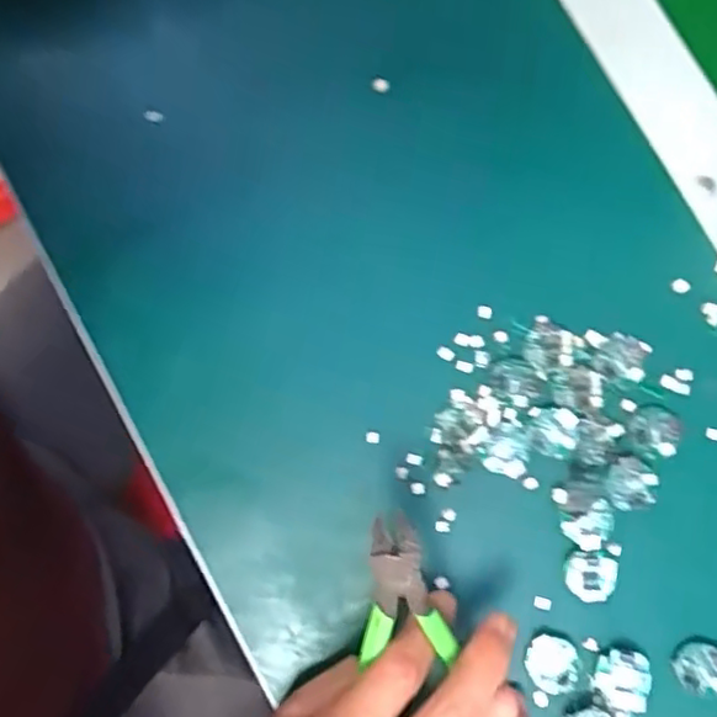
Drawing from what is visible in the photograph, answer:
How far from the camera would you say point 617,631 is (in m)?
0.350

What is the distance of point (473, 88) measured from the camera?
38.1 cm

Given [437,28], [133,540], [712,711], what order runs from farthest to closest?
[133,540] > [437,28] > [712,711]

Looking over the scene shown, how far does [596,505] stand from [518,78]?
0.708 ft

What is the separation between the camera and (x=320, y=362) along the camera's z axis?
0.387m

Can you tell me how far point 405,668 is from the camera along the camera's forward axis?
30.6cm

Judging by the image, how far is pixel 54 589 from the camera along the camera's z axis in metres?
0.469

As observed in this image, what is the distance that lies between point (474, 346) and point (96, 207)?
0.211m

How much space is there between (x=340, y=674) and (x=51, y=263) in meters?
0.250

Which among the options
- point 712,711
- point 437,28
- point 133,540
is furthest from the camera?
point 133,540

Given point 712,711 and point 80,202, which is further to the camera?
point 80,202

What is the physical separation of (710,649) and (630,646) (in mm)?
36

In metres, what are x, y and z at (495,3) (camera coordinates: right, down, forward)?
(0.070, -0.180, 0.373)

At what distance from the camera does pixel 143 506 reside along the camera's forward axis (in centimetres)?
59.5

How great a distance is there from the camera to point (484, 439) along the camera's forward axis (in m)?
0.356

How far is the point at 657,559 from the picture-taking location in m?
0.353

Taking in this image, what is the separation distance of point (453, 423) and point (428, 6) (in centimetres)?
21.5

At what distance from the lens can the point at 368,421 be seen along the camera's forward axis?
0.371 m

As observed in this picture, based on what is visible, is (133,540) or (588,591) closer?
(588,591)

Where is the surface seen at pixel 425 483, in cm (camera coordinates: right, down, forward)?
(3.3, 6.1, 36.1)

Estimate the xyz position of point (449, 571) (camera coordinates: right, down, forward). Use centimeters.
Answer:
(4.4, 10.4, 36.0)

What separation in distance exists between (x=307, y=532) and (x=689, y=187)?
0.258 meters
